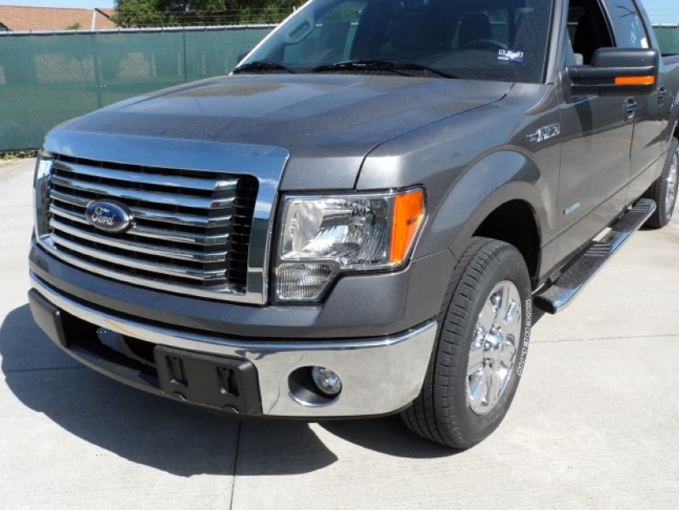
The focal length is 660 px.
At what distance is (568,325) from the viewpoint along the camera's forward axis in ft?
12.4

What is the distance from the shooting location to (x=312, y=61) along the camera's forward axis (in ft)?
10.9

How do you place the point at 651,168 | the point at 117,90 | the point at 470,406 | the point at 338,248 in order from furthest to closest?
the point at 117,90 → the point at 651,168 → the point at 470,406 → the point at 338,248

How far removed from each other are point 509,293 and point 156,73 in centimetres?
912

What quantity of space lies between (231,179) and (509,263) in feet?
3.66

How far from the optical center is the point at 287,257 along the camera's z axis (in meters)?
1.98

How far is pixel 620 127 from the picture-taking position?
3.71 m

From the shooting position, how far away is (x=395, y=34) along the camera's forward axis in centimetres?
327

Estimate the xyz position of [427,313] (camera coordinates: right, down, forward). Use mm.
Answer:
(280, 187, 2118)

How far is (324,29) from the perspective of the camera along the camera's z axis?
3598 mm

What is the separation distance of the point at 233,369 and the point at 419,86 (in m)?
1.39

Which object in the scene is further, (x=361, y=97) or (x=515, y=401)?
(x=515, y=401)

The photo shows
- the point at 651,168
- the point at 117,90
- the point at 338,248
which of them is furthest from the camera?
the point at 117,90

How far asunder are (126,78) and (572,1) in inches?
333

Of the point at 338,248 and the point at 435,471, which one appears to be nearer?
the point at 338,248

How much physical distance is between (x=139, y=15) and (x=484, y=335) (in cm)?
2743

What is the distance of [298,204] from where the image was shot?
6.44ft

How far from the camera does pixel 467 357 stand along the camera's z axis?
2.31 m

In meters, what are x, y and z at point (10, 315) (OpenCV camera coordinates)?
(-1.98, 0.36, 4.05)

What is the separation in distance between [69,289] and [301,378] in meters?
0.97

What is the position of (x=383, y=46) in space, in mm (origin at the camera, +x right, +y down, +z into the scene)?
(218, -1026, 3236)

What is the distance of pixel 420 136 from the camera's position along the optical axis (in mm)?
2109

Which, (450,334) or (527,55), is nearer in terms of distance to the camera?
(450,334)
